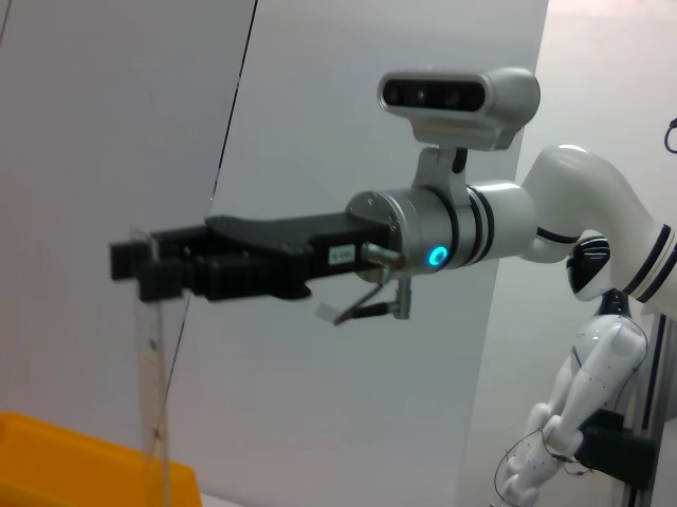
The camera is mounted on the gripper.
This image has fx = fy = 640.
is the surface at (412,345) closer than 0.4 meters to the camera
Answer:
no
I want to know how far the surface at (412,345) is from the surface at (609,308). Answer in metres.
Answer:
Straight-line distance, the surface at (412,345) to the surface at (609,308): 1.41 meters.
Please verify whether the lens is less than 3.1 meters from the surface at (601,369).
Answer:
yes
